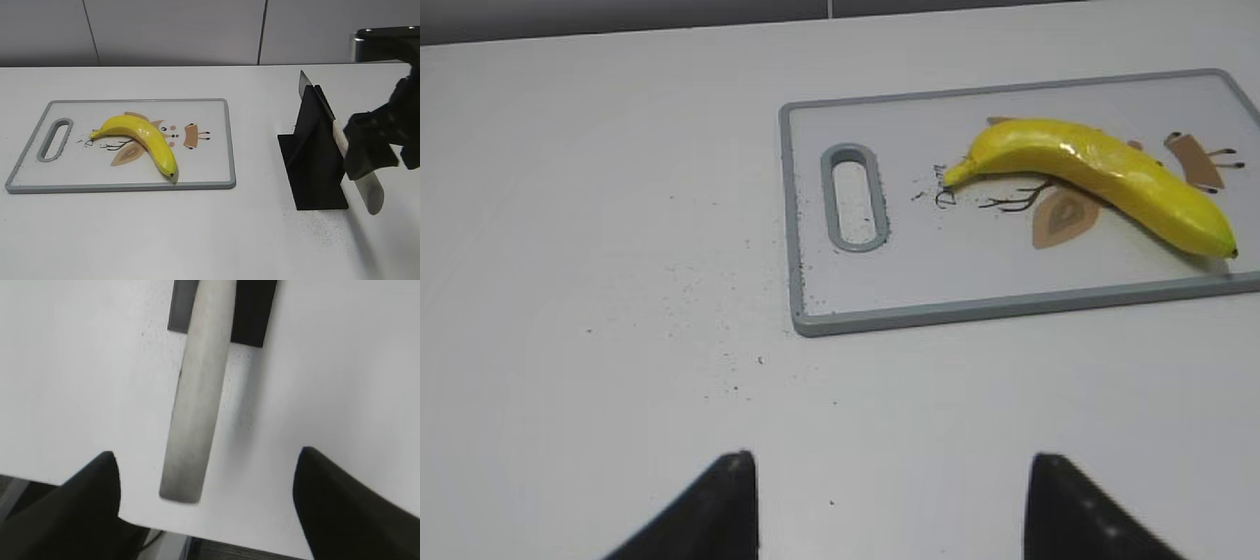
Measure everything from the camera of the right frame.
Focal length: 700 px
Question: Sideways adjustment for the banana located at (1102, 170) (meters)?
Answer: 0.140 meters to the right, approximately.

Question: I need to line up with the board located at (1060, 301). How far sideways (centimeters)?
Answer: Looks like 10.5 centimeters to the right.

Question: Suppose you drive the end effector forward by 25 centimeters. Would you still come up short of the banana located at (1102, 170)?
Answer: Yes.

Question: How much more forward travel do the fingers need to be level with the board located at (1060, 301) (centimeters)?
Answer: Around 29.7 centimeters to go.

